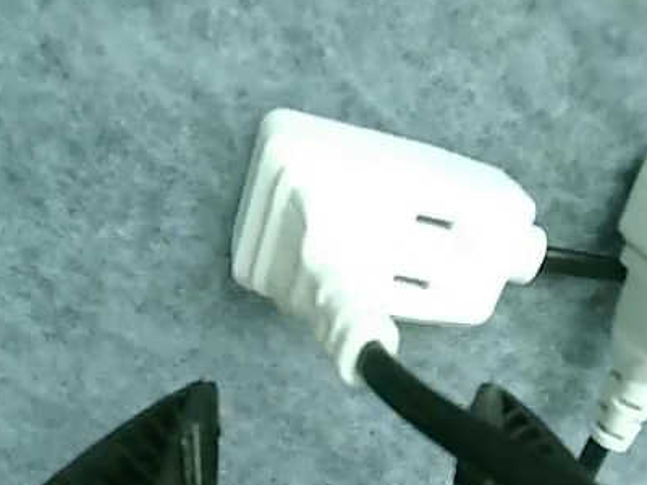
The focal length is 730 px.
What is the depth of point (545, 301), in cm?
14.9
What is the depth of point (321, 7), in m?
0.128
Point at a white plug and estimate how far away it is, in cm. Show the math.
Location: (366, 227)
Edges: (234, 223), (501, 292)
Span in the image = sqrt((501 - 234)^2 + (292 - 223)^2) = 276 px
Real span: about 5.0 cm
Depth = focal length * real span / span in the image = 730 * 5.0 / 276 = 13.2 cm
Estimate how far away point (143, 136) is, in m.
0.136
